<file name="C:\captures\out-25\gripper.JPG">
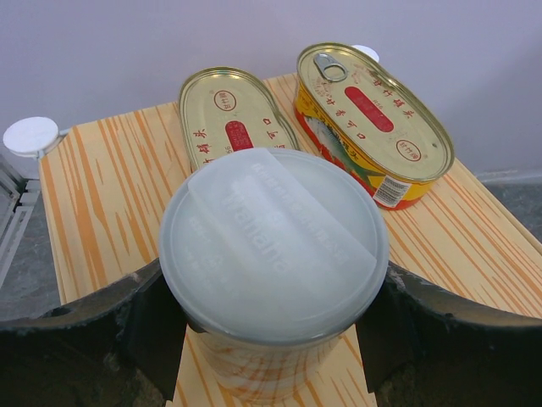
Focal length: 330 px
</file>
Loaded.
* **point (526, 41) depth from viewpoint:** 42.9 cm.
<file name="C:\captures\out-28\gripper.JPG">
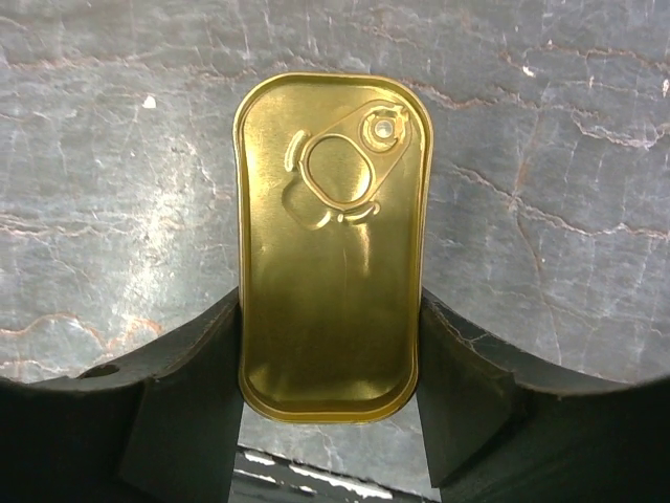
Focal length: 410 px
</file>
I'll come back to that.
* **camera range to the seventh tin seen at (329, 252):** 11.8 cm.
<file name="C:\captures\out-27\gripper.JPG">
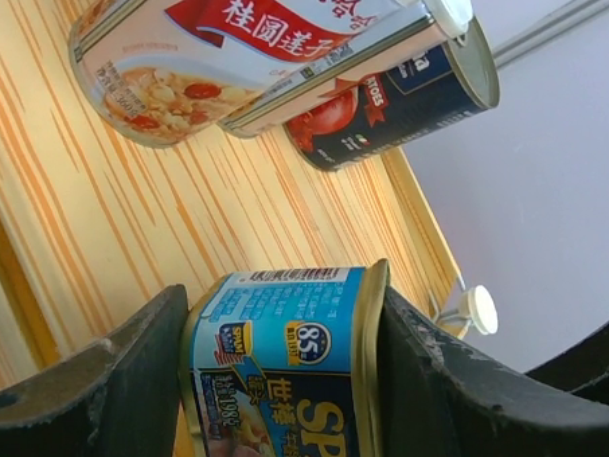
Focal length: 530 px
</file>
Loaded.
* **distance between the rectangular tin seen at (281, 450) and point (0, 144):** 11.9 cm.
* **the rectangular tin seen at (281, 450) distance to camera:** 12.8 cm.
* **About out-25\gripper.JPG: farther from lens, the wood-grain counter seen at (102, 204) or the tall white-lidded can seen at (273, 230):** The wood-grain counter.
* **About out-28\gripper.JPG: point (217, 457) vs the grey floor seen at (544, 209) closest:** Point (217, 457).
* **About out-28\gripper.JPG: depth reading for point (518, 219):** 17.1 cm.
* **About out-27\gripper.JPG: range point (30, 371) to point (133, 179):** 8.2 cm.
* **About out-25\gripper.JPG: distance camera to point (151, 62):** 41.9 cm.
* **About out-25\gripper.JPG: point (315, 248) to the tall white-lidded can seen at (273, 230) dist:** 1.3 cm.
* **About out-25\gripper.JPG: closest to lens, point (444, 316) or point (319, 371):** Point (444, 316).
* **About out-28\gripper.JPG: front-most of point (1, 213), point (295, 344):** Point (295, 344).
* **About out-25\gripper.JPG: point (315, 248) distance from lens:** 8.9 cm.
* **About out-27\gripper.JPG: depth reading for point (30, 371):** 14.2 cm.
